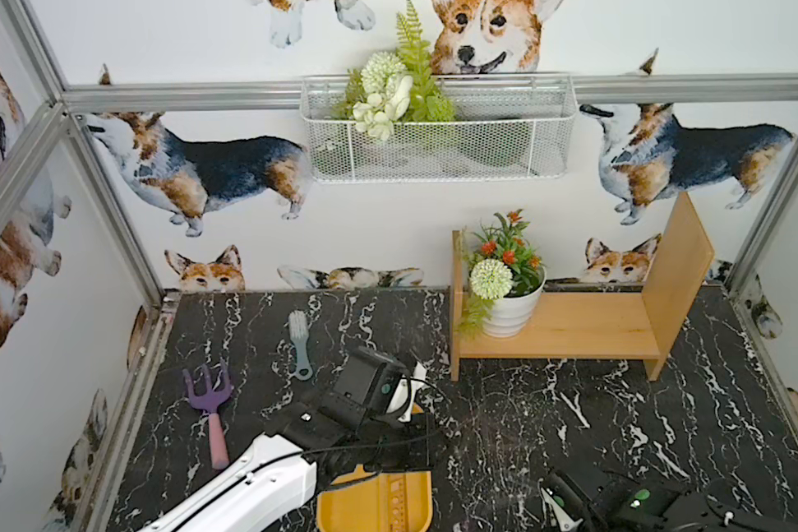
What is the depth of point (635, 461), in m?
0.994
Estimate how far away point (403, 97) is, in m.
0.798
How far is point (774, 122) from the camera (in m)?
1.018
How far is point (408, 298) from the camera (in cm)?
123.4
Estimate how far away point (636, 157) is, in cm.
107.1
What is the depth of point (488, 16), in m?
0.886
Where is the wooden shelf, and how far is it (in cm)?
(567, 325), 107.9 cm
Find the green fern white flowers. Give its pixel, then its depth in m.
(390, 90), 0.803 m
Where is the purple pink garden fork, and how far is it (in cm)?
(211, 395), 108.1 cm
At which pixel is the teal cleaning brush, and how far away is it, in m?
(298, 322), 1.179 m
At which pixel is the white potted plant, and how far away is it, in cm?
(511, 313), 98.8 cm
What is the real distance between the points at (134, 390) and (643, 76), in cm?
102.1
